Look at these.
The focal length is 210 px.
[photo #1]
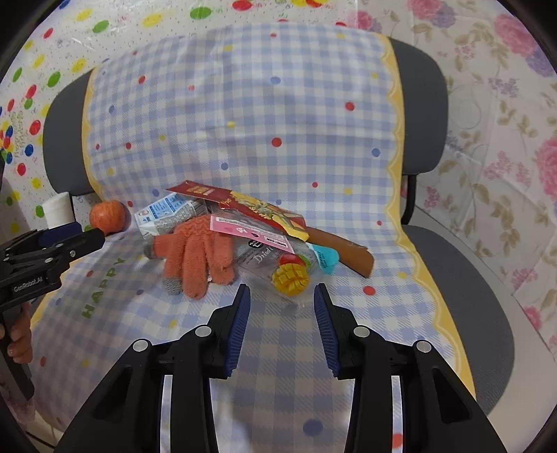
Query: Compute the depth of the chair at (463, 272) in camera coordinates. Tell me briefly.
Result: About 22.6cm.
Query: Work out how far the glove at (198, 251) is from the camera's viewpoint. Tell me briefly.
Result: 21.7cm, roughly.
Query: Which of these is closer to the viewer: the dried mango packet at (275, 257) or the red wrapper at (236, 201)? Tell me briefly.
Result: It's the dried mango packet.
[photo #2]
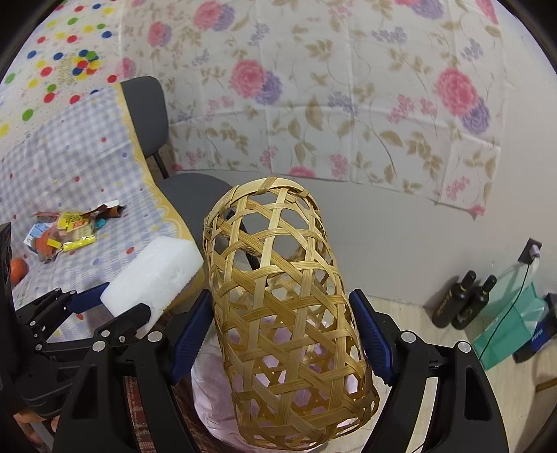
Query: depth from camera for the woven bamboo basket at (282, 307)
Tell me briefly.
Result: It's 8.8cm away.
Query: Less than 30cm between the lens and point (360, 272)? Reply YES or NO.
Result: NO
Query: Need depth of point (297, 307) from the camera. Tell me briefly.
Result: The depth is 8.9cm.
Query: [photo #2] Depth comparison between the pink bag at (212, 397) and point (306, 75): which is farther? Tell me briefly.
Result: The more distant is point (306, 75).
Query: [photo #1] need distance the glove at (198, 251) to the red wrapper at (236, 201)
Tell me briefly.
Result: Around 10.1cm, point to point.
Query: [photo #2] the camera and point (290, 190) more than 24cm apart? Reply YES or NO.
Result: NO
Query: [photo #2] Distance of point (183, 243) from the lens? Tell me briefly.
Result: 18.8cm.
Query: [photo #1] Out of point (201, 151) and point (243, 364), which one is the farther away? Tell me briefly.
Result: Point (201, 151) is deeper.
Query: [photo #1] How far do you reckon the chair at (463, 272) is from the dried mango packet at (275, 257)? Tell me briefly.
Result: Just about 27.5cm.
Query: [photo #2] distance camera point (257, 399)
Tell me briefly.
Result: It's roughly 7.3cm from the lens.
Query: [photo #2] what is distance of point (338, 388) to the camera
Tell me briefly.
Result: 7.3cm.
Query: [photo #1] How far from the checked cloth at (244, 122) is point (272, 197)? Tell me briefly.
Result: Around 13.1cm.
